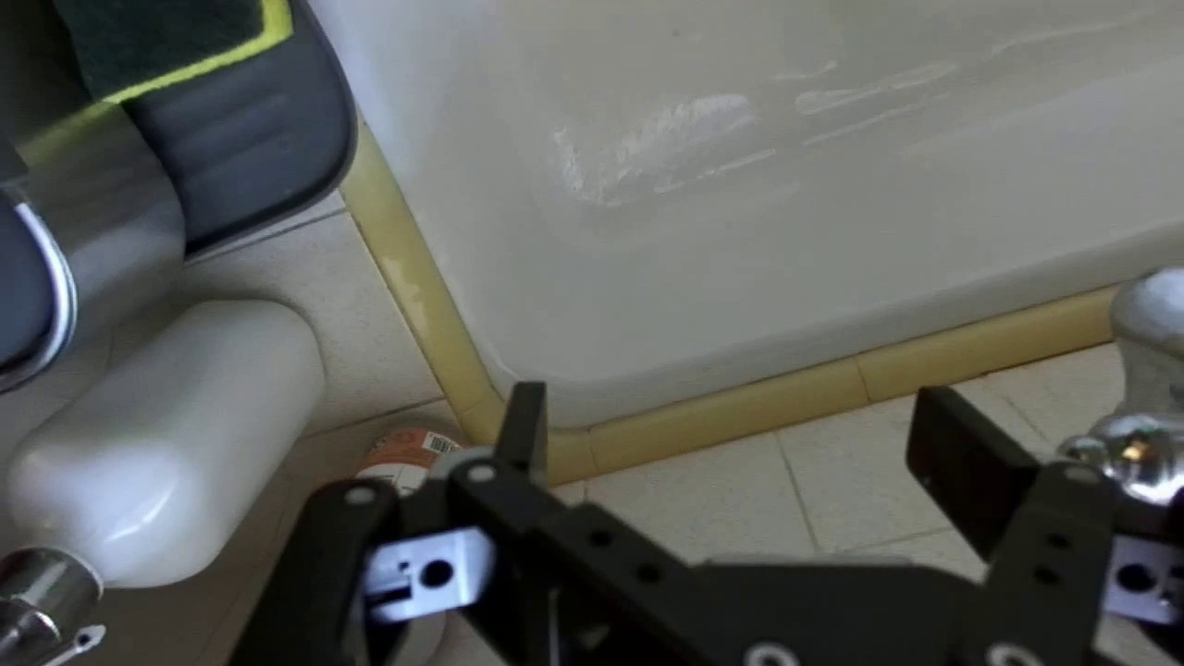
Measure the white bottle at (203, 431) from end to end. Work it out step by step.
True size: about 13.7 cm
Endpoints: (58, 549), (315, 341)
Size in pixels = sqrt((315 - 58)^2 + (549 - 341)^2) = 331 px
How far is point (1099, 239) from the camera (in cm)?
34.9
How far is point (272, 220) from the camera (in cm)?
27.0
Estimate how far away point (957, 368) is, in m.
0.351
